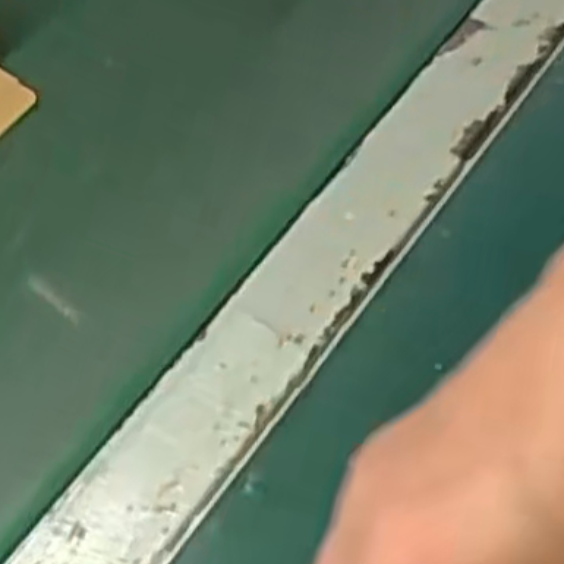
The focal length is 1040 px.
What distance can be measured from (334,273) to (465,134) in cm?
8.9

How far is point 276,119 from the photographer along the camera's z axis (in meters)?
0.45

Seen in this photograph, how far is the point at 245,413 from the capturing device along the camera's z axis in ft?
1.19

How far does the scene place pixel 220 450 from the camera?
14.01 inches

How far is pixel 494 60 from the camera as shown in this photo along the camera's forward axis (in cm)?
45.7

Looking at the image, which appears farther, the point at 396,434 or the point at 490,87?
the point at 490,87

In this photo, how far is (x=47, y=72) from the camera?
455 mm

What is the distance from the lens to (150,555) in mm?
336

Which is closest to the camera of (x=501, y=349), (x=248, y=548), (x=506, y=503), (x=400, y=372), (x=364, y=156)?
(x=506, y=503)

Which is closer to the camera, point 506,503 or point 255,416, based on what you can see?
point 506,503

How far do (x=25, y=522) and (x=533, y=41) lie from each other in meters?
0.30

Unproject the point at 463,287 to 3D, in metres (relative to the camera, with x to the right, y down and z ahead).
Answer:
(0.068, 0.002, 0.393)

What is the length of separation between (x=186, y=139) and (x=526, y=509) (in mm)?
255

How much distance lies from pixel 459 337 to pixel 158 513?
126 mm

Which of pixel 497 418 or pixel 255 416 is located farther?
pixel 255 416

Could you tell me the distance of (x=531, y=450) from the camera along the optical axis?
0.23 meters

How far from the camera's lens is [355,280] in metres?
0.40

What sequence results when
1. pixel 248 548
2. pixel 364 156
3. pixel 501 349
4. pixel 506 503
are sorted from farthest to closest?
pixel 364 156, pixel 248 548, pixel 501 349, pixel 506 503

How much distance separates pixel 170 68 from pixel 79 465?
0.646 ft

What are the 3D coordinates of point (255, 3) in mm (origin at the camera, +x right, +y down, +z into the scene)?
(-13, -134, 495)

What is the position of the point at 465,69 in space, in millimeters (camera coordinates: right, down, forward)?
(79, -92, 451)

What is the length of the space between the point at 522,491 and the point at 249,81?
271 mm

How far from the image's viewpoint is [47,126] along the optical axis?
0.45 m
